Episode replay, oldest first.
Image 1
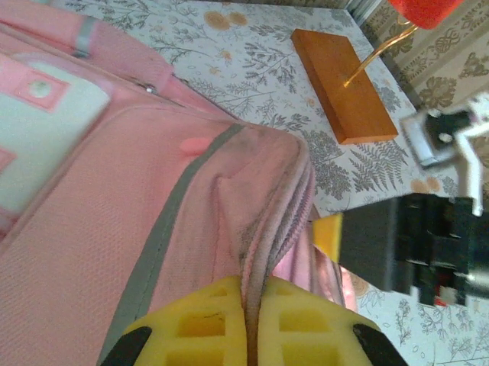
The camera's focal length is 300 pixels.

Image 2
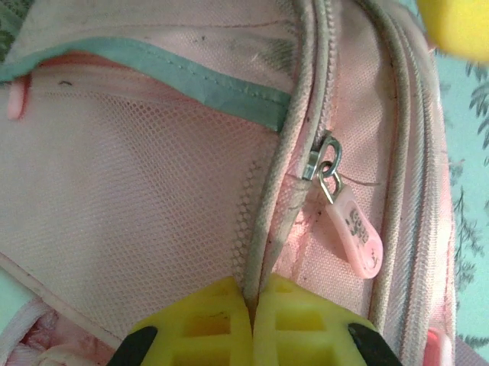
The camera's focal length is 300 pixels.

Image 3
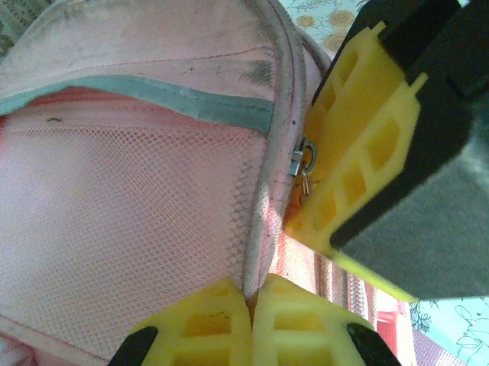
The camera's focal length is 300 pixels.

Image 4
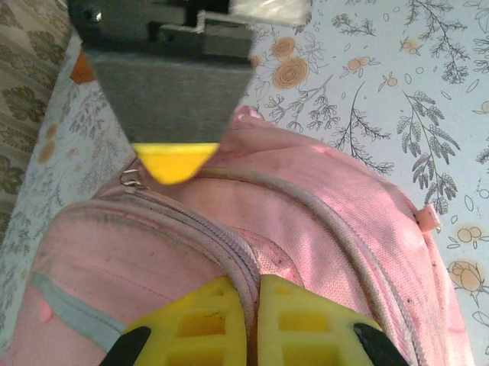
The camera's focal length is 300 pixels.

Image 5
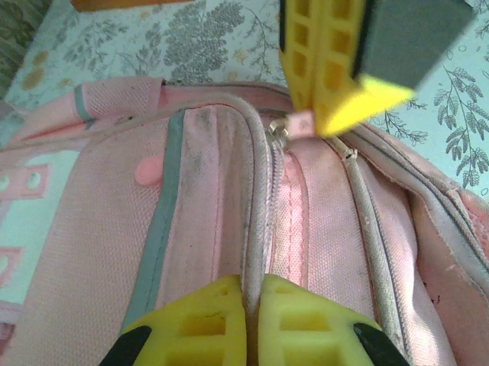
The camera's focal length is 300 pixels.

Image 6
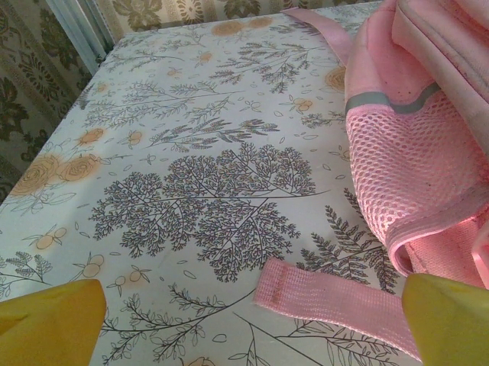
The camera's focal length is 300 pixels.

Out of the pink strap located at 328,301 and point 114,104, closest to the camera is the pink strap located at 328,301.
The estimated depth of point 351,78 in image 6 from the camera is 7.2 inches.
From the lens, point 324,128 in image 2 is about 3.3 inches away.
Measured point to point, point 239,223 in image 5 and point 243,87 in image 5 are 5.4 inches apart.
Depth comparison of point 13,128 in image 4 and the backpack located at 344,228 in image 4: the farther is point 13,128 in image 4.
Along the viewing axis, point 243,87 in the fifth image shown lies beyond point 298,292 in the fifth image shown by 5.2 inches.
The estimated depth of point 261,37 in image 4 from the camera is 14.0 inches.
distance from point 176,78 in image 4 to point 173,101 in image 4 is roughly 0.3 inches
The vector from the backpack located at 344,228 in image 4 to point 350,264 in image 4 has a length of 0.5 inches.
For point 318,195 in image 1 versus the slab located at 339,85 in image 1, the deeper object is the slab located at 339,85 in image 1.
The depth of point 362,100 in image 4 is 10.5 inches.
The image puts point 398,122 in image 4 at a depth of 9.6 inches.
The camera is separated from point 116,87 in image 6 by 12.5 inches.
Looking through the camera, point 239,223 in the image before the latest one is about 4.0 inches away.
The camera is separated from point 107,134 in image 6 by 10.5 inches.
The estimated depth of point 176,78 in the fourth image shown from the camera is 4.0 inches.
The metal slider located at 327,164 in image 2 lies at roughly 3.4 inches from the camera.
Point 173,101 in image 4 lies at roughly 4.2 inches from the camera.
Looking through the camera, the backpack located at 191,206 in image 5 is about 4.7 inches away.
